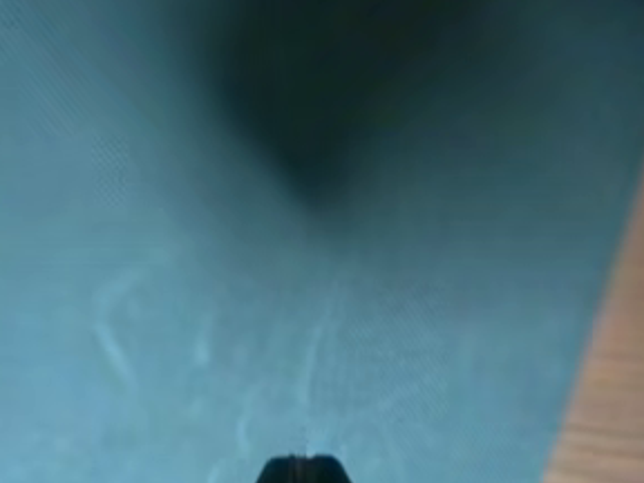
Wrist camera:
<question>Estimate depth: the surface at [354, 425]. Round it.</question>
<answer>Approx. 9 inches</answer>
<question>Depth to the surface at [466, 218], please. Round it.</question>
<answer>Approx. 9 inches</answer>
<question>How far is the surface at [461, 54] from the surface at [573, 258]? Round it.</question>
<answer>Approx. 3 inches</answer>
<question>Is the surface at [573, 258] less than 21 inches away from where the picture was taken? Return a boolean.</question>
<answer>True</answer>
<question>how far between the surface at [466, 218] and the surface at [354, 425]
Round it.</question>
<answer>Approx. 3 inches</answer>
